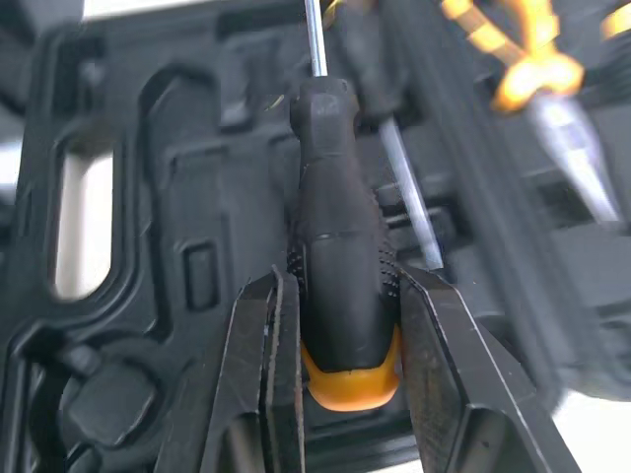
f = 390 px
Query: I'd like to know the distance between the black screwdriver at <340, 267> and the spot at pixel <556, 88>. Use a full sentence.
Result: The estimated distance from the spot at pixel <556, 88> to the black screwdriver at <340, 267> is 0.154 meters.
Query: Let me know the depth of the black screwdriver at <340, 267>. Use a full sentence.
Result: The distance from the camera to the black screwdriver at <340, 267> is 0.086 meters.
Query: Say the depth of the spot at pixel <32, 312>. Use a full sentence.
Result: The distance from the camera to the spot at pixel <32, 312> comes out to 0.144 meters.
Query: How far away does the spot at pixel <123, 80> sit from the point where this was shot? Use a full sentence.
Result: The camera is separated from the spot at pixel <123, 80> by 0.195 meters.
